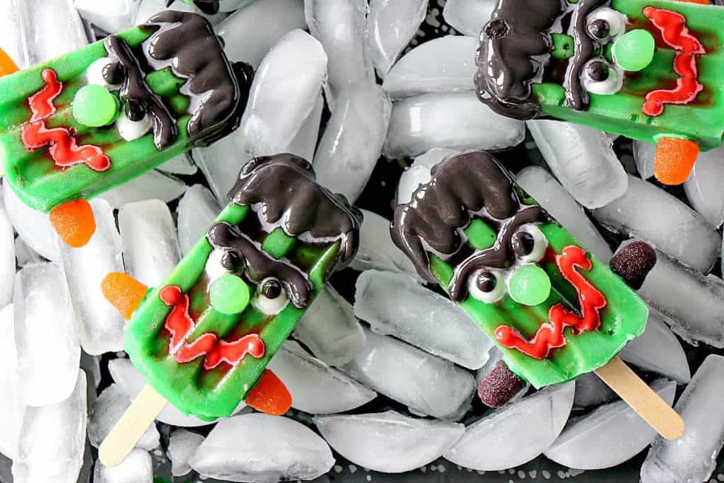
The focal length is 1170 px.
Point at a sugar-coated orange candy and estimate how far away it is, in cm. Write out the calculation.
Pixel: (73, 222)
Endpoints: (63, 203), (85, 244)
Apparent span = √((85 − 63)² + (244 − 203)²) = 47 px
Real span ≈ 1.9 cm
Depth = focal length × real span ÷ apparent span = 1170 × 1.9 ÷ 47 = 47.3 cm
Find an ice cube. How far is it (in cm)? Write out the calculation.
Pixel: (89, 283)
Endpoints: (95, 201), (96, 354)
Apparent span = √((96 − 95)² + (354 − 201)²) = 153 px
Real span ≈ 6.8 cm
Depth = focal length × real span ÷ apparent span = 1170 × 6.8 ÷ 153 = 52.0 cm
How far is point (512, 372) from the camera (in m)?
0.478
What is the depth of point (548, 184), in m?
0.520
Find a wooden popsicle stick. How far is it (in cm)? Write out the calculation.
Pixel: (642, 398)
Endpoints: (605, 365), (681, 435)
Apparent span = √((681 − 605)² + (435 − 365)²) = 103 px
Real span ≈ 4.2 cm
Depth = focal length × real span ÷ apparent span = 1170 × 4.2 ÷ 103 = 47.7 cm
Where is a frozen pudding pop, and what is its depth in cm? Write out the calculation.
Pixel: (234, 300)
Endpoints: (108, 462), (319, 184)
Apparent span = √((319 − 108)² + (462 − 184)²) = 349 px
Real span ≈ 14.0 cm
Depth = focal length × real span ÷ apparent span = 1170 × 14.0 ÷ 349 = 46.9 cm
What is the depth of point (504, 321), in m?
0.469
